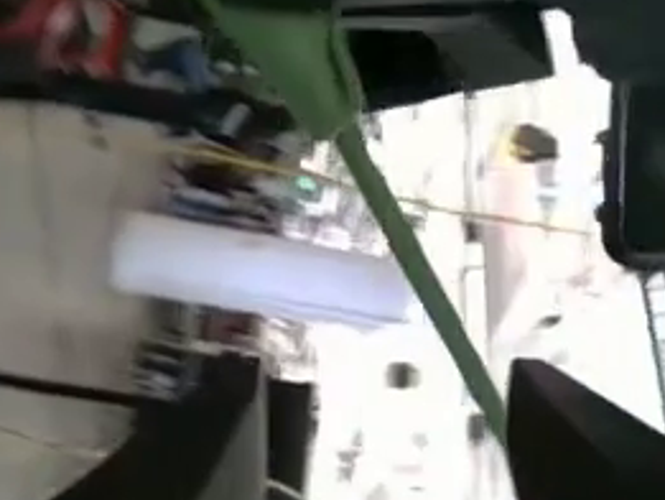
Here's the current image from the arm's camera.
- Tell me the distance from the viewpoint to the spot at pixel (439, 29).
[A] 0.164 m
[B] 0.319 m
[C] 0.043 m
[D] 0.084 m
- [A] 0.164 m
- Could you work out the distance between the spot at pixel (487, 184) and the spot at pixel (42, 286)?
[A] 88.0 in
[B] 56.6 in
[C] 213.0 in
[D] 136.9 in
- [A] 88.0 in
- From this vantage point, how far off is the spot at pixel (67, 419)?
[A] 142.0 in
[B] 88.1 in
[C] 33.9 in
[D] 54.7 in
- [A] 142.0 in
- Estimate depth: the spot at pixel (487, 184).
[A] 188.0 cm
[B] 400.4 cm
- [B] 400.4 cm
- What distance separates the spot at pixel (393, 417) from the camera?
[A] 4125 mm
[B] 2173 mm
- [A] 4125 mm
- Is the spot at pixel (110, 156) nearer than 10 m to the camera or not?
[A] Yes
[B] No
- [A] Yes
